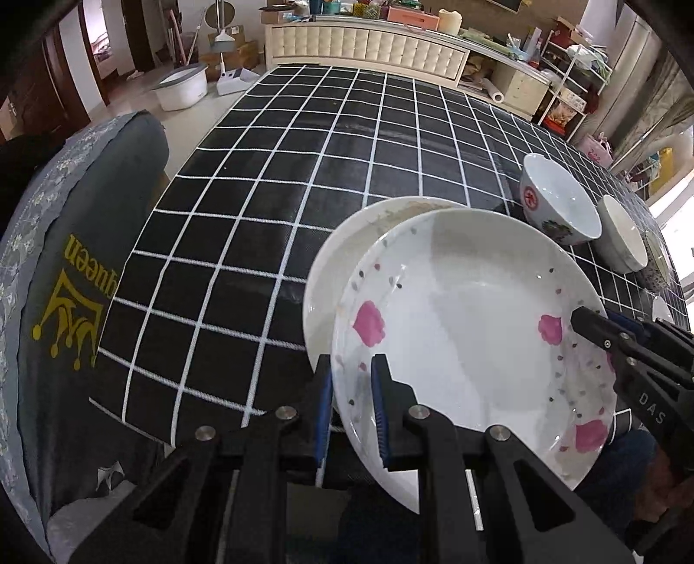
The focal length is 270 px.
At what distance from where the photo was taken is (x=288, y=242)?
193mm

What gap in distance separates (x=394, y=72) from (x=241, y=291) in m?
1.608

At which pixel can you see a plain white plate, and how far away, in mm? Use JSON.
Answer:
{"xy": [347, 252], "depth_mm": 155}

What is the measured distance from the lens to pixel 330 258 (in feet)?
0.495

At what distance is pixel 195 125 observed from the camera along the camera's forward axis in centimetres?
92.2

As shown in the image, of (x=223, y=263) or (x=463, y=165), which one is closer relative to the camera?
(x=223, y=263)

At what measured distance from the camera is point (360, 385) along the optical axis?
113 mm

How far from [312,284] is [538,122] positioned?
1.954 meters

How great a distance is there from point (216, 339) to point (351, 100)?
33.3 centimetres

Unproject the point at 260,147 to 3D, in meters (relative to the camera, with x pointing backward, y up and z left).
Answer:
(-0.238, 0.151, 0.095)

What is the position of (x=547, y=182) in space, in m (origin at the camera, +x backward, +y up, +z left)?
(-0.220, 0.123, -0.223)

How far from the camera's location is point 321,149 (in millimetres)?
243

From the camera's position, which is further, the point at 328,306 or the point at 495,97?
the point at 495,97

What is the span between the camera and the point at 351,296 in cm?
12.0

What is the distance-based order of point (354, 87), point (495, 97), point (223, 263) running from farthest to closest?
point (495, 97)
point (354, 87)
point (223, 263)

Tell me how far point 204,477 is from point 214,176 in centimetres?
25.1

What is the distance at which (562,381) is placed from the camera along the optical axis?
129 mm

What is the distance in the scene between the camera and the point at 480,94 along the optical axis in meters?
1.151
